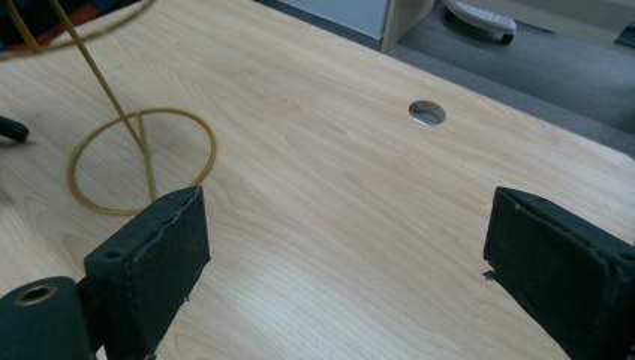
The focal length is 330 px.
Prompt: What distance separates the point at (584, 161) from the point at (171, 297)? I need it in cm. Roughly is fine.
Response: 48cm.

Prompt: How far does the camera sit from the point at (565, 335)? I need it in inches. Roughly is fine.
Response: 3in.

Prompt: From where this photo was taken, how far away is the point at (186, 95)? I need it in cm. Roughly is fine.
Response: 44cm.

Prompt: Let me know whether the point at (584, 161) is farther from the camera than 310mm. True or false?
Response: True.

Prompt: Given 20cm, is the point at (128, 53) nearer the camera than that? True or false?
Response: False.

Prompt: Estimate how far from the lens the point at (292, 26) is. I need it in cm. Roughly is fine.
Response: 56cm.

